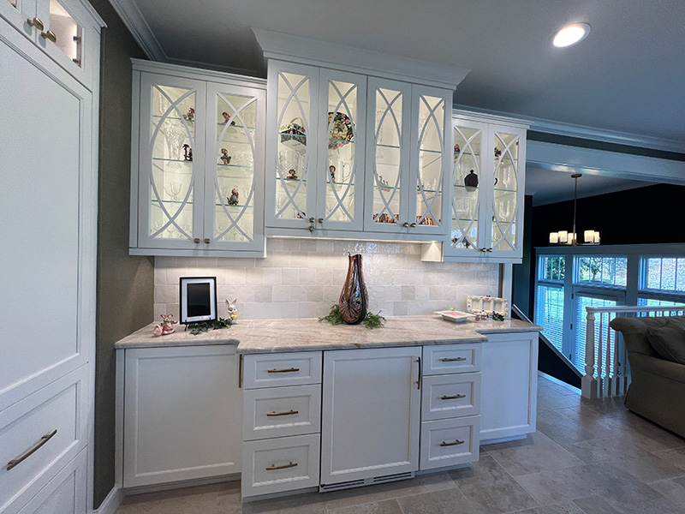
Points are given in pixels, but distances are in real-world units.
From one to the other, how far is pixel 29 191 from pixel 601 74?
3.37 meters

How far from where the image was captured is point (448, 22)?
1.78 m

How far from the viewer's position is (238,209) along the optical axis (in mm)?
2072

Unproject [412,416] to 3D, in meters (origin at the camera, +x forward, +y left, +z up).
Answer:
(1.94, -0.43, -1.00)

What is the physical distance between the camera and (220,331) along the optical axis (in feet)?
6.61

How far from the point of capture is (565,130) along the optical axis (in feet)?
10.3

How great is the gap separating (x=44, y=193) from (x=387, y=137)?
1.89 meters

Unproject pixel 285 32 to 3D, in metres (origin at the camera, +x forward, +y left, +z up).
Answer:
(1.90, 0.35, 1.38)

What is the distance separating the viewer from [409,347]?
1935 mm

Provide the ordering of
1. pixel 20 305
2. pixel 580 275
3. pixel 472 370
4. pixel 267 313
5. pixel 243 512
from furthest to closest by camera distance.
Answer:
pixel 580 275 → pixel 267 313 → pixel 472 370 → pixel 243 512 → pixel 20 305

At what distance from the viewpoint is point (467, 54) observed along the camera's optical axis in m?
2.07

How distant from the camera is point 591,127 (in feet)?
10.3

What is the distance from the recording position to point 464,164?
249 cm

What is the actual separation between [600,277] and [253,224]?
755 cm

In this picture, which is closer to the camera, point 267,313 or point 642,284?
point 267,313

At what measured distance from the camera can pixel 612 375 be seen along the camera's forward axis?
348cm

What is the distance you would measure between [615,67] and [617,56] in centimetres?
15

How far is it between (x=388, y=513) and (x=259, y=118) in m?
2.52

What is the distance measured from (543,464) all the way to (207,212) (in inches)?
114

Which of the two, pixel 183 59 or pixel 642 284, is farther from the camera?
pixel 642 284

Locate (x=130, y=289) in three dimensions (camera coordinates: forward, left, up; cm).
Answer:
(189, 129, -20)

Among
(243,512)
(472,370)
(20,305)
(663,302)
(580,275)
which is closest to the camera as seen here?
(20,305)
